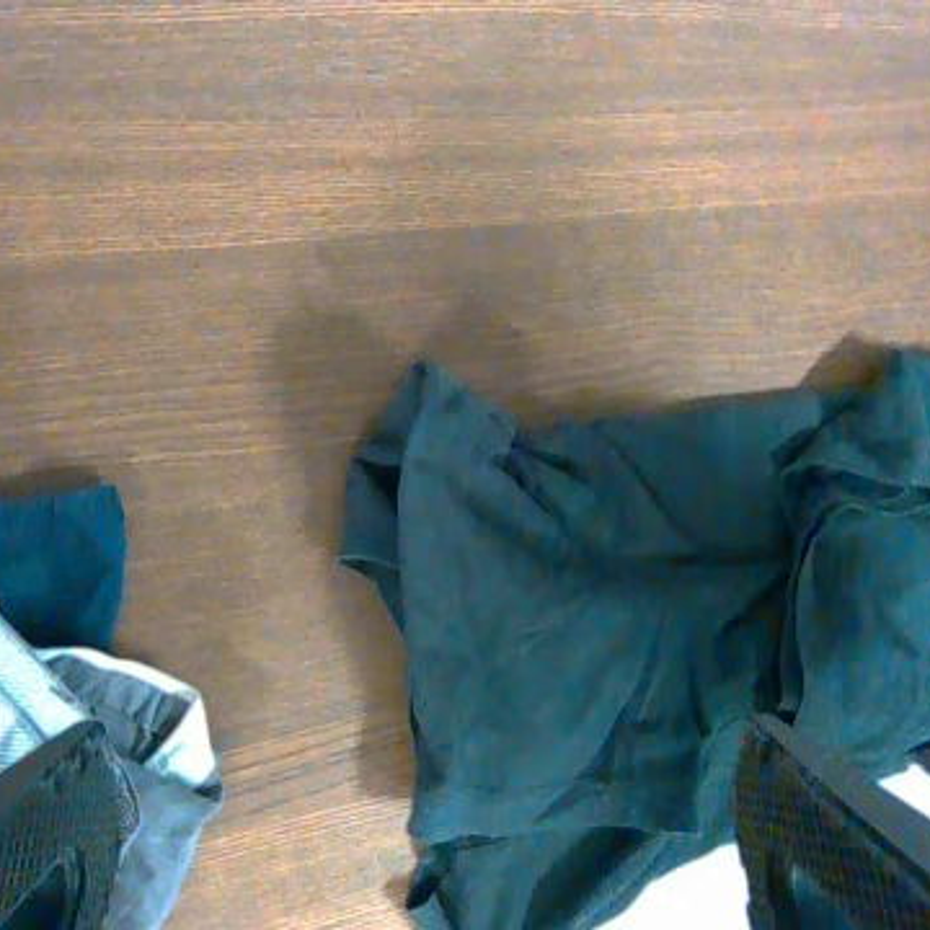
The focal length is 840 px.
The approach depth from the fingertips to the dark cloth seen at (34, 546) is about 0.239 metres.
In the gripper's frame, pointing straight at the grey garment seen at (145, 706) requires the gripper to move down.
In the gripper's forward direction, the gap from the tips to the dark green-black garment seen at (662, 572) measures 0.302 metres.
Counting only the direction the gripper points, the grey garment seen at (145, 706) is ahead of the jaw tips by 0.209 metres.
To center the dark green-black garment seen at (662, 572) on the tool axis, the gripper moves 0.122 metres to the right and 0.172 metres down.
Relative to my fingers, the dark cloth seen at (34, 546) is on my left.
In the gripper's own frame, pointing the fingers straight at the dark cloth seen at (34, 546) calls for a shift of 0.172 metres to the left and 0.119 metres down.
